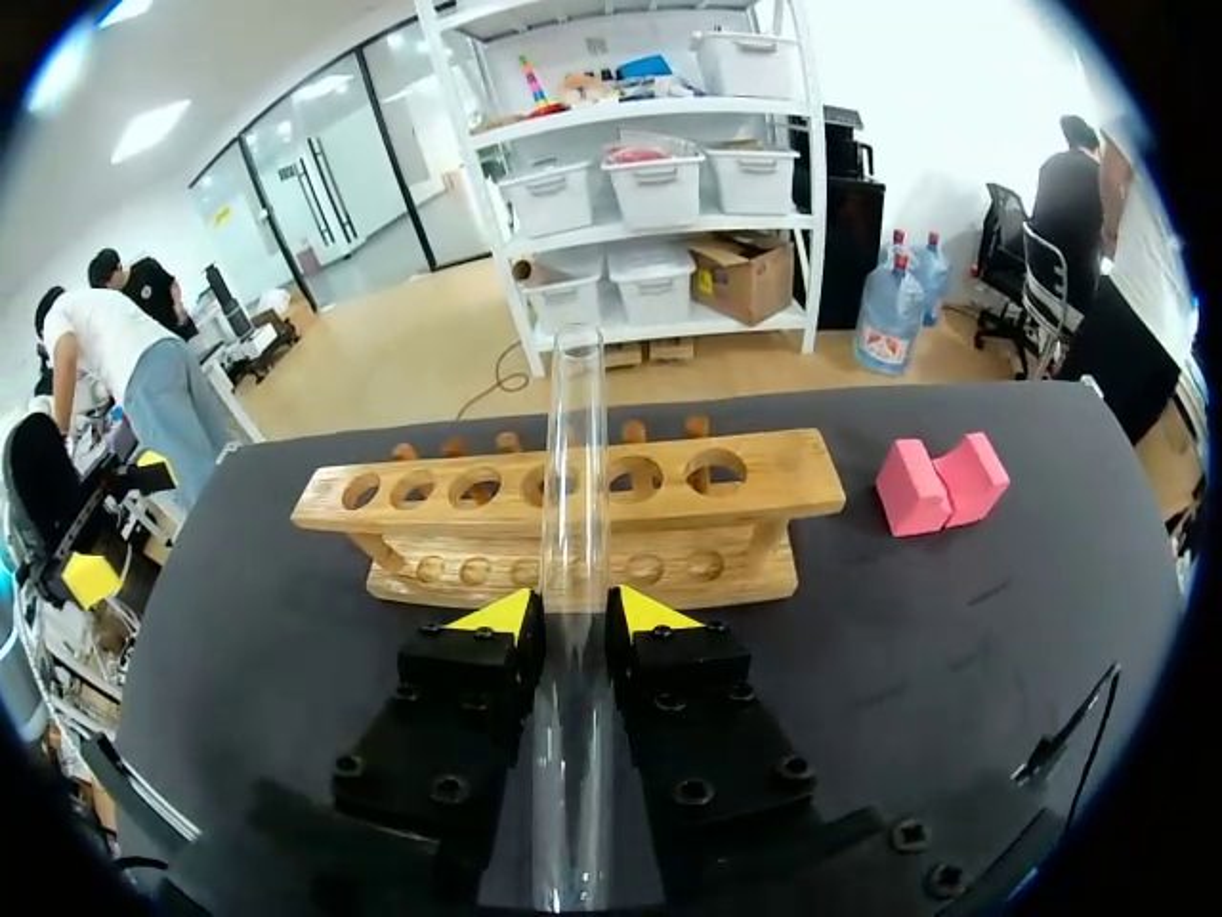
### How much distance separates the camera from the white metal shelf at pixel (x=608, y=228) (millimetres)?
1173 mm

